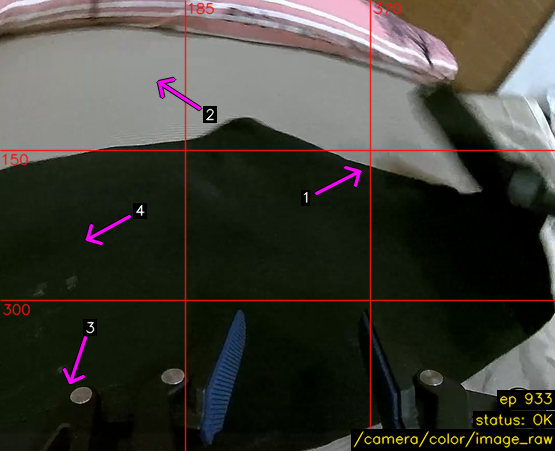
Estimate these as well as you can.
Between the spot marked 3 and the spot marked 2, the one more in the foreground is the spot marked 3.
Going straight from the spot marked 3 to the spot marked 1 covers 272 mm.
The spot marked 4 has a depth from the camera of 164 mm.
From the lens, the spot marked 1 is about 280 mm away.
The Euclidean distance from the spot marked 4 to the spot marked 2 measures 205 mm.
